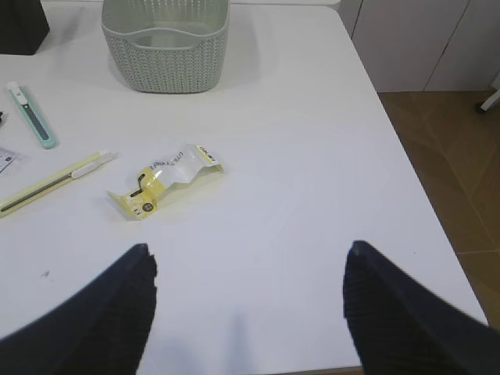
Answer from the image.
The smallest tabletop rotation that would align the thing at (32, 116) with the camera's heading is 42 deg.
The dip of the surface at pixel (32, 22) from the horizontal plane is 88 deg.
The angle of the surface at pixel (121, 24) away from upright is 7 deg.
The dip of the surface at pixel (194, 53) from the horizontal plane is 81 deg.
